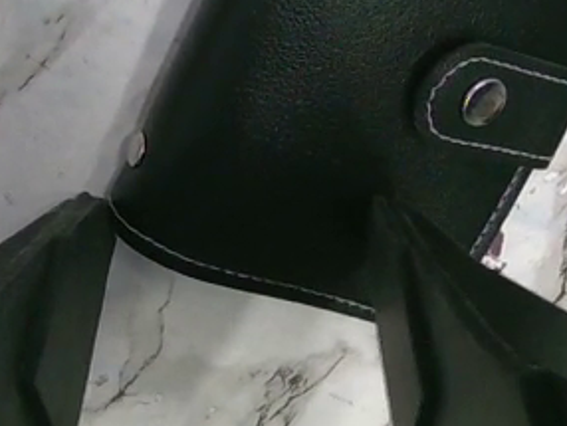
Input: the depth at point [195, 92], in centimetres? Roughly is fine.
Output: 13 cm.
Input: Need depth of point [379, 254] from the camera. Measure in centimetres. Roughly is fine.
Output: 14 cm.
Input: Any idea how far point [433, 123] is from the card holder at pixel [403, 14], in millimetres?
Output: 21 mm.
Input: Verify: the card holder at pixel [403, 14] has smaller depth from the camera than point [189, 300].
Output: Yep.
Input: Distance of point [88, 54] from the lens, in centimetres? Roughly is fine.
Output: 14 cm.
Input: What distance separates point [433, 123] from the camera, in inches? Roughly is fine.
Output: 6 in.
